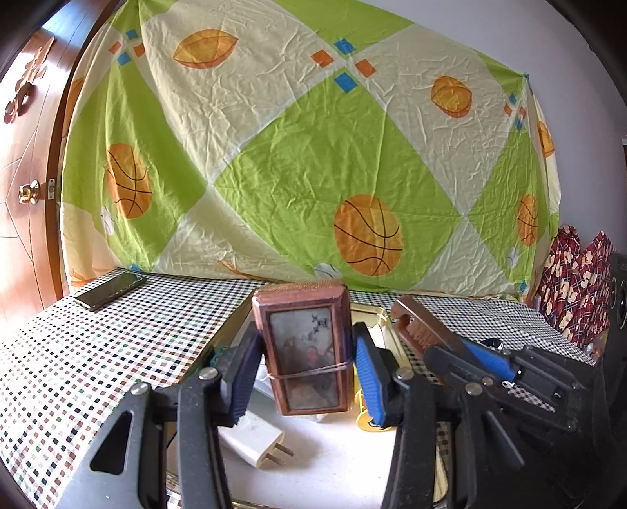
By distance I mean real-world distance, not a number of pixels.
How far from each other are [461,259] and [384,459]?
502 mm

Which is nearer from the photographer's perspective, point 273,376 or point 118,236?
point 273,376

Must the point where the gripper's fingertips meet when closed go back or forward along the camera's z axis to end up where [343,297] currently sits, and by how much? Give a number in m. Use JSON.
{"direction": "back", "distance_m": 0.028}

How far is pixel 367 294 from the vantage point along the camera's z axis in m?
0.51

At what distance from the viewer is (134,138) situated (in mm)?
342

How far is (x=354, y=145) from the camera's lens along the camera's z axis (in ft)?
1.32

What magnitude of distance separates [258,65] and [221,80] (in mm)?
77

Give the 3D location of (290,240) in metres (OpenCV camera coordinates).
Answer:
(-0.031, -0.051, 0.457)

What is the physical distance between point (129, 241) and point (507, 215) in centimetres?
93.3

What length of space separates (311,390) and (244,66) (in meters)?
0.52

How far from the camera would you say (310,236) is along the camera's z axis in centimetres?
45.0

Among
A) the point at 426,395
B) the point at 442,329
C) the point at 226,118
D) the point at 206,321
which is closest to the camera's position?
the point at 426,395

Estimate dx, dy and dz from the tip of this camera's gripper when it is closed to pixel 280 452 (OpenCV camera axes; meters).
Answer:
(-0.020, 0.109, 0.014)

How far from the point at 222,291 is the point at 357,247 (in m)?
0.27

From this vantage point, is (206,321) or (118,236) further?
(118,236)

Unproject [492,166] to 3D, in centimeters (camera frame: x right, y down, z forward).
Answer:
(47.4, -25.9, 43.3)

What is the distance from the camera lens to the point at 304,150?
1.299ft

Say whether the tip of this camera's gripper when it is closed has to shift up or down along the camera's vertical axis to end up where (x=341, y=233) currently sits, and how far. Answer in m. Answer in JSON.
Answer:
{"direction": "up", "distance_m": 0.100}

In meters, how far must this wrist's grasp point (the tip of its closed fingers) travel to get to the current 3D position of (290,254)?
0.35

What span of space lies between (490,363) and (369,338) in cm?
9.1

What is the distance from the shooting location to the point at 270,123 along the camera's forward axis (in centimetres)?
37.4

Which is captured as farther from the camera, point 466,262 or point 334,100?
point 466,262

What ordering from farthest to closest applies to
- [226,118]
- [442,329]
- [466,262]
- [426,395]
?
[466,262], [226,118], [442,329], [426,395]

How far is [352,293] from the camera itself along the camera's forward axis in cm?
50.6

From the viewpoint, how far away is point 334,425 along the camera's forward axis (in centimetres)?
18.1

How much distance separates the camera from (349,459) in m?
0.14

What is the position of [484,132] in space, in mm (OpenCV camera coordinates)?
(449, -342, 408)
